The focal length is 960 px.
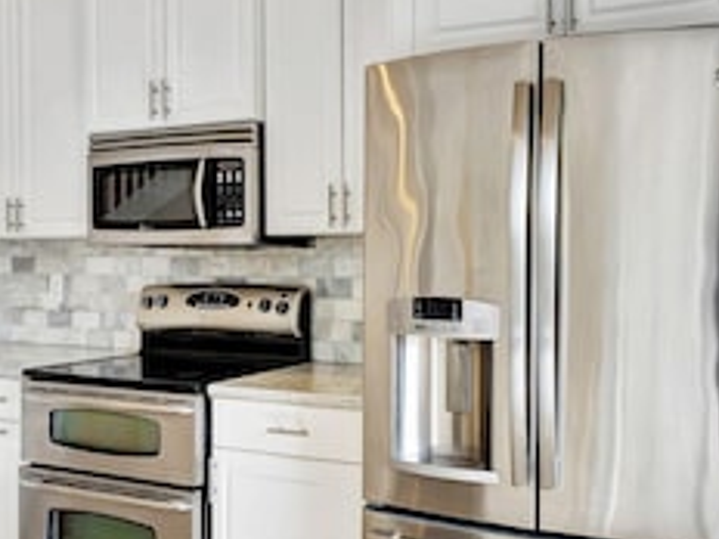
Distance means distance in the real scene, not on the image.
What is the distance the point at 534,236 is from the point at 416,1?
0.76 m

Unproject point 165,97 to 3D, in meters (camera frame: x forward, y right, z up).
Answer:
(3.22, -0.65, 0.59)

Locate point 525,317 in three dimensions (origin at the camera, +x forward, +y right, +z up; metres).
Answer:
(2.11, 0.36, -0.10)

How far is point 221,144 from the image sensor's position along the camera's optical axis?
311 centimetres

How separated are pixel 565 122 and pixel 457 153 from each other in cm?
26

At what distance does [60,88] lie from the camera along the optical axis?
3.57m

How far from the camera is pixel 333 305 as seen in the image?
10.9ft

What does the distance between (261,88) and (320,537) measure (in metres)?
1.39

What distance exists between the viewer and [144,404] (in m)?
2.94

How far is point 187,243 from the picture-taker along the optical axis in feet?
10.4

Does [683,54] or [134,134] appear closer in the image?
[683,54]

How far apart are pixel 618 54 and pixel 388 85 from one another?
0.55m

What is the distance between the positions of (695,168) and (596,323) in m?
0.38

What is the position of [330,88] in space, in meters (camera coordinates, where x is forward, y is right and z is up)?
(2.94, -0.09, 0.56)

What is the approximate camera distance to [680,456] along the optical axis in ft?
6.54

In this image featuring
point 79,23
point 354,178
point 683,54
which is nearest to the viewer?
point 683,54

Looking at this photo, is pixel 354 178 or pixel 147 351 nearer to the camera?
pixel 354 178

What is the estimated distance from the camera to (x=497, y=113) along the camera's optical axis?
2.13m

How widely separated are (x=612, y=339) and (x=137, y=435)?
1564 mm

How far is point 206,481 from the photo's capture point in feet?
9.43

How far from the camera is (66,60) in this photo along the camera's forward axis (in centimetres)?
356

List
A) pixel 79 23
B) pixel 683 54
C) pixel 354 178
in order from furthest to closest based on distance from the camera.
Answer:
pixel 79 23 → pixel 354 178 → pixel 683 54

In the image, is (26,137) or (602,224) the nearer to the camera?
(602,224)
